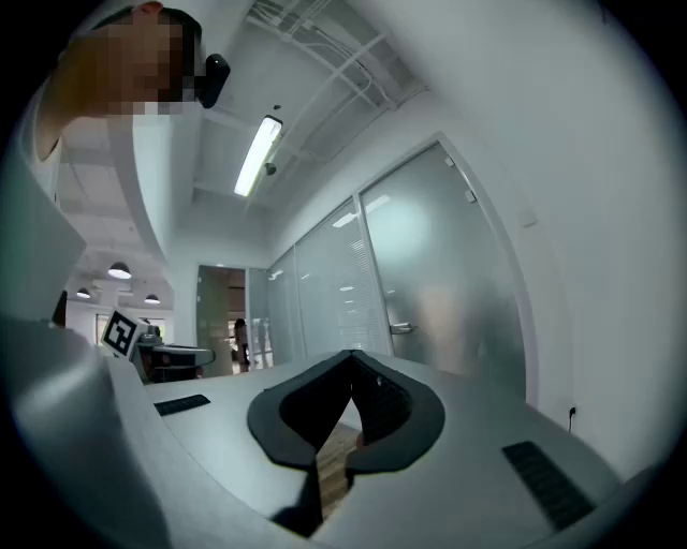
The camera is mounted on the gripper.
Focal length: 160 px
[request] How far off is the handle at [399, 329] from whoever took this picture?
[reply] I'd estimate 111.2 cm.
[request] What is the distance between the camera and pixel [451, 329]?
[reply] Around 86.6 cm.
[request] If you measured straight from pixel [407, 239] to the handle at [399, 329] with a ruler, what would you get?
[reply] I get 66.4 cm.
